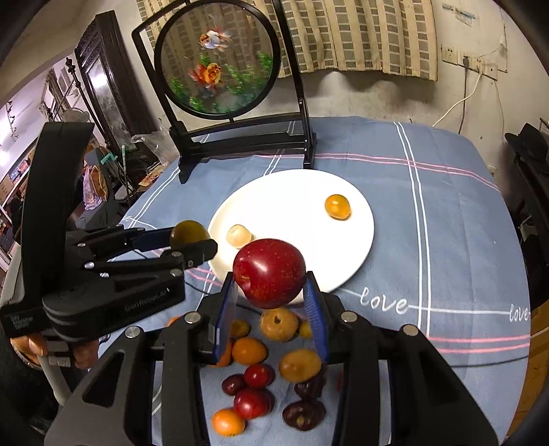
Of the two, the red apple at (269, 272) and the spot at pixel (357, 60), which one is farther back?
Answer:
The spot at pixel (357, 60)
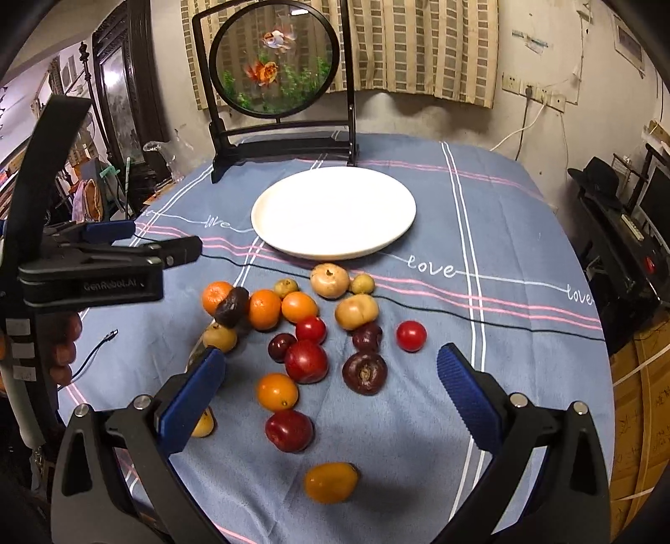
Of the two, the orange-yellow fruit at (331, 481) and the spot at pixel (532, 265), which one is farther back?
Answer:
The spot at pixel (532, 265)
